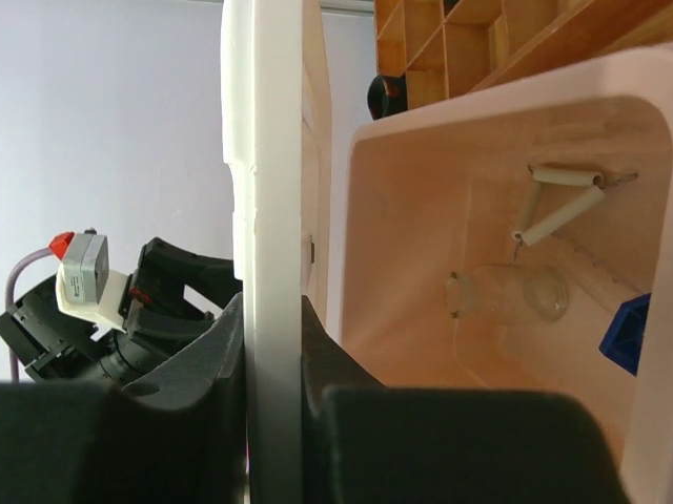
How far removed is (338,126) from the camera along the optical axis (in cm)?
76.6

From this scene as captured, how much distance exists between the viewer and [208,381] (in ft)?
0.254

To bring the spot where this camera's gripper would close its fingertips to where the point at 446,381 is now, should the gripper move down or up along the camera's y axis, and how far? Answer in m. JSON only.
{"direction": "down", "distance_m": 0.087}

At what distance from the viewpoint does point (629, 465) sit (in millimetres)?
124

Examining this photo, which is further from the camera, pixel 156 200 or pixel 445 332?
pixel 156 200

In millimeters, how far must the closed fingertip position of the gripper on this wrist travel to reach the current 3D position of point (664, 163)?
247

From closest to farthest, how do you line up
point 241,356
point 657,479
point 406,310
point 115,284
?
point 241,356 < point 657,479 < point 115,284 < point 406,310

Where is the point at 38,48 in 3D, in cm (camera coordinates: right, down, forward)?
(-45.8, -31.4, 64.7)

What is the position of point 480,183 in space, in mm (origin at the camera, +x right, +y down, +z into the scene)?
(122, -59, 402)

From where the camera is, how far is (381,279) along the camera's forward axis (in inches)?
15.23

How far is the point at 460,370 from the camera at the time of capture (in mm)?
396

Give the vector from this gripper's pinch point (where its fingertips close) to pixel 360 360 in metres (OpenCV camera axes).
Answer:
(0.040, 0.072, 0.235)

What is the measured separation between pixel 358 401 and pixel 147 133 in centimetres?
75.3

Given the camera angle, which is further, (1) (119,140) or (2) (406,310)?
(1) (119,140)

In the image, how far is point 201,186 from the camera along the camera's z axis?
2.356 ft

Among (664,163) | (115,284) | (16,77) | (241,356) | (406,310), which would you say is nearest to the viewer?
(241,356)

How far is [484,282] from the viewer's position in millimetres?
359

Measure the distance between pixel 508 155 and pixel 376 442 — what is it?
0.406 metres

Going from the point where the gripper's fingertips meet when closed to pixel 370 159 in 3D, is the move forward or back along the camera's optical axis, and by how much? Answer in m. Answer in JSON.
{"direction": "forward", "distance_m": 0.216}

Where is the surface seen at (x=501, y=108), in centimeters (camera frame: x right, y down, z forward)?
(6.2, -5.5, 17.8)

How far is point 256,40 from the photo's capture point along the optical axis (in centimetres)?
8.7

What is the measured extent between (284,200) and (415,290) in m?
0.317

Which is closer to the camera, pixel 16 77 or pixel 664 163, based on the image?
pixel 664 163

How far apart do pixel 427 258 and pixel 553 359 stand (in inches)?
4.71

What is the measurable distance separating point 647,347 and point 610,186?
0.217m

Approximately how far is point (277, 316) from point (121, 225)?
2.248 ft

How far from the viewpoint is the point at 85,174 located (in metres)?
0.672
